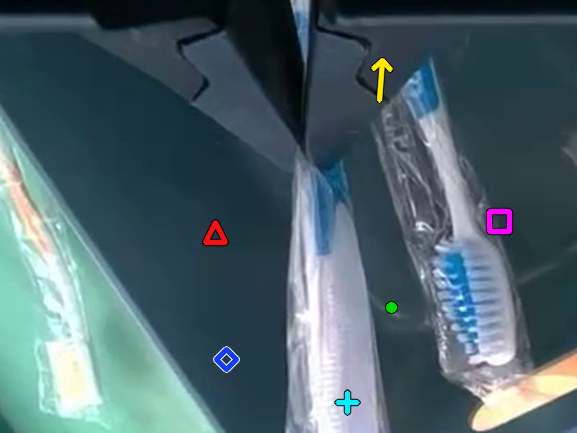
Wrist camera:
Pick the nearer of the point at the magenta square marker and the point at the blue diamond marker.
The point at the blue diamond marker.

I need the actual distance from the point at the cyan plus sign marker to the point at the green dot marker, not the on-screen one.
9.4cm.

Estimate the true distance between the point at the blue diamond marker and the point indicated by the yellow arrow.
10.1cm.

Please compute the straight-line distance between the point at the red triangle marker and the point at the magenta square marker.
8.8cm.

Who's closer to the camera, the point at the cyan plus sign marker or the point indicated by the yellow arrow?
The point indicated by the yellow arrow.

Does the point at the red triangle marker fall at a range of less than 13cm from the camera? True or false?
False.

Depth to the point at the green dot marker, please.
18.8cm.

